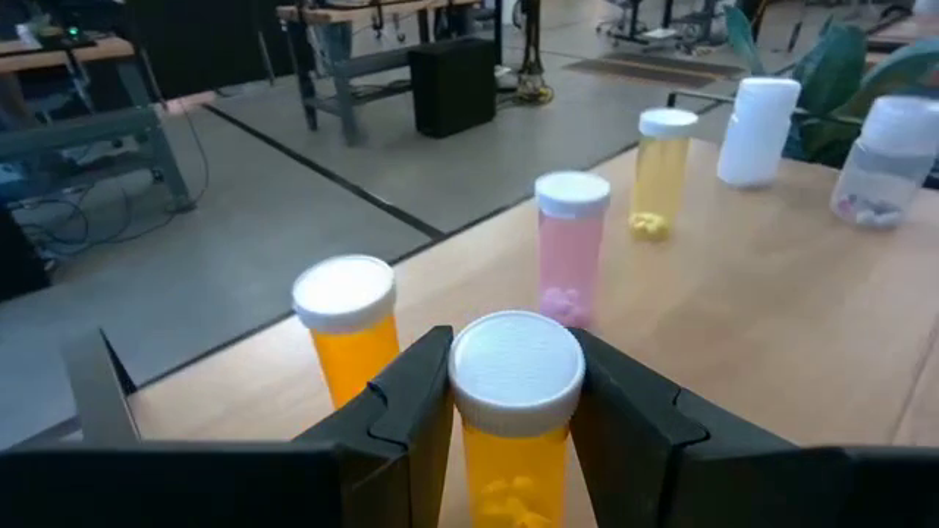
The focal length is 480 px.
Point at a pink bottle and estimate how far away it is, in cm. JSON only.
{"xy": [571, 242], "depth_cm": 17.2}
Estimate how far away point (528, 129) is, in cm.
345.5
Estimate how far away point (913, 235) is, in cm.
24.2
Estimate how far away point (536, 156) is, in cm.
302.4
